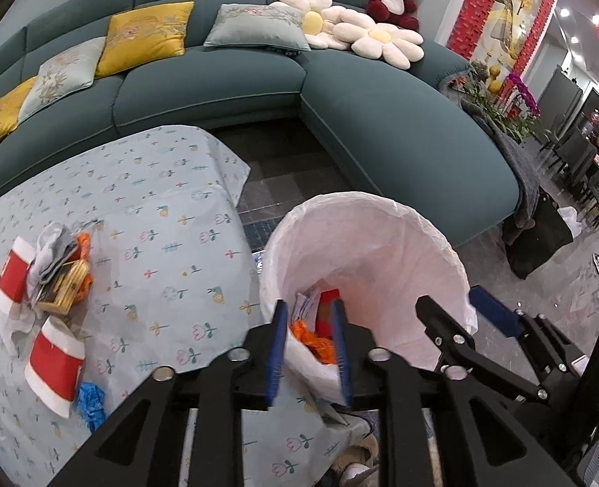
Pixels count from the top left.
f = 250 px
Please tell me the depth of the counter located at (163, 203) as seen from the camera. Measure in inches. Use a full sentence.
From where the picture was taken, the counter located at (163, 203) is about 11.6 in away.

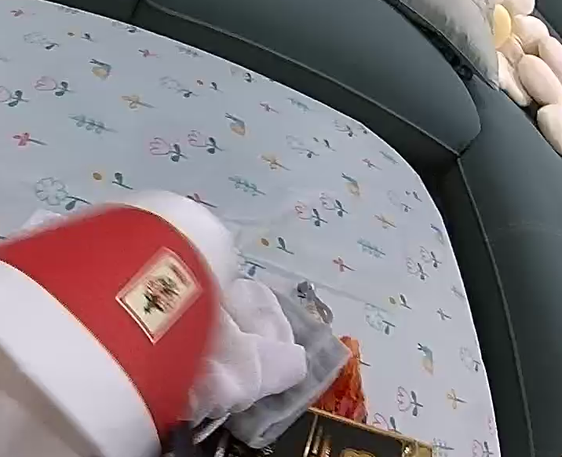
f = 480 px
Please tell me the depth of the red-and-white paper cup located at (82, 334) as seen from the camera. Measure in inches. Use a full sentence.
From where the picture was taken, the red-and-white paper cup located at (82, 334) is about 3.8 in away.

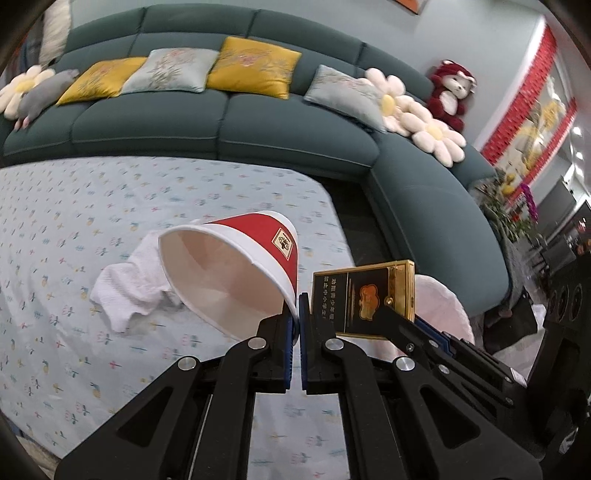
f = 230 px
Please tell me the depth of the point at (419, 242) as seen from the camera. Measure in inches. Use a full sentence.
From where the picture was taken, the point at (419, 242) is about 26.8 in away.

